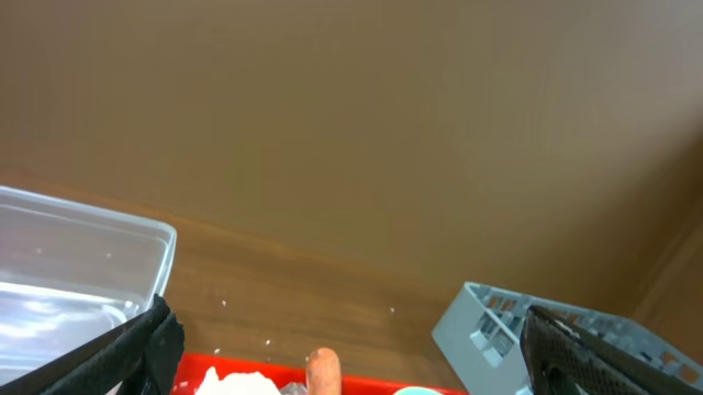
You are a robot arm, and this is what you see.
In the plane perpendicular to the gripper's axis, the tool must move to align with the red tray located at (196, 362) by 5.8 inches to the left and 8.4 inches down.
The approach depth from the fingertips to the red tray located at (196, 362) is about 6.3 inches.
